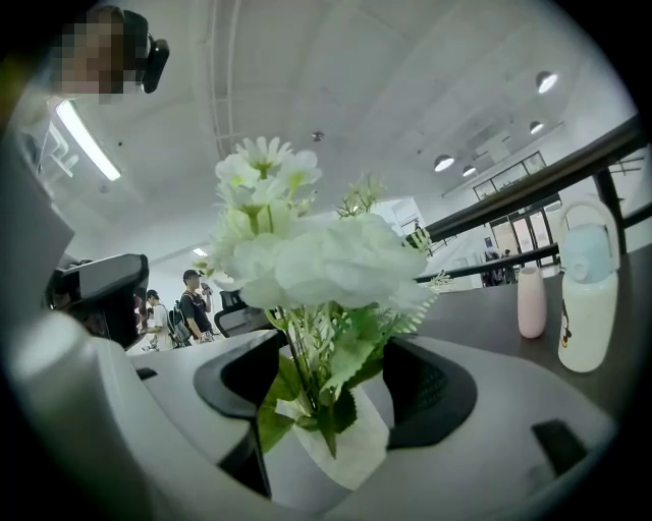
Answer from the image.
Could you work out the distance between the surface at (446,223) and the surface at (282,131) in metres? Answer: About 3.11m
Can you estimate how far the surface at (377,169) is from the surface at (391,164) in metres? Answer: About 0.71m
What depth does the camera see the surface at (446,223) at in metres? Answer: About 0.53m
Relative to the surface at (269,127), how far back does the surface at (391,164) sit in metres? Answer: About 2.05m
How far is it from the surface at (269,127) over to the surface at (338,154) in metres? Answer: About 1.81m
